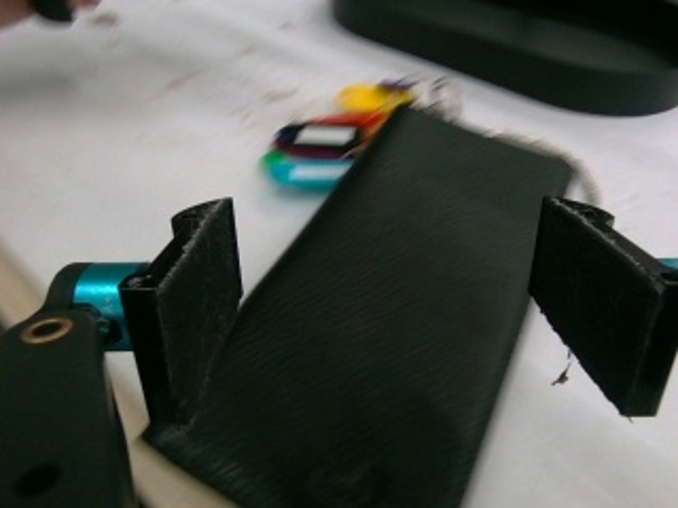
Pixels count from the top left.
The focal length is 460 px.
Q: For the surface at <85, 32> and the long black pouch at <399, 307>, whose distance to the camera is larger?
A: Farther: the surface at <85, 32>
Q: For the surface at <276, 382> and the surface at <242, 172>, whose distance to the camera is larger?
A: Farther: the surface at <242, 172>
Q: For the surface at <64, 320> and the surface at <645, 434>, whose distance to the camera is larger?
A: Farther: the surface at <645, 434>
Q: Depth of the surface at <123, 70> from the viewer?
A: 33.3 cm.
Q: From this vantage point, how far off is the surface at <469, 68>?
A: The surface at <469, 68> sits about 31.0 cm away.
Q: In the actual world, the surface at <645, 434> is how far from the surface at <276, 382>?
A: That's roughly 12.4 cm.
